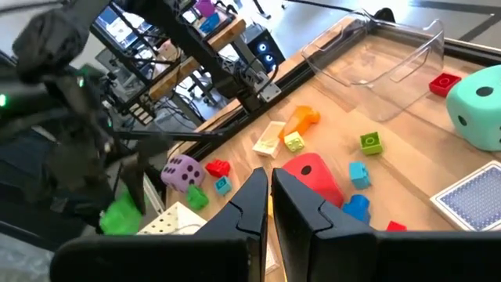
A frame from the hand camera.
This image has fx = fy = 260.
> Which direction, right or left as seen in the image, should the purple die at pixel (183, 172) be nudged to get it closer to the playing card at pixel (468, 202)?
right
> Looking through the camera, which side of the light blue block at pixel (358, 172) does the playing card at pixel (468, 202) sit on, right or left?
right
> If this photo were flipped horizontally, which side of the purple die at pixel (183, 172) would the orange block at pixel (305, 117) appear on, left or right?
left
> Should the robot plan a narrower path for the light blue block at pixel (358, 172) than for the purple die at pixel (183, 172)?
yes
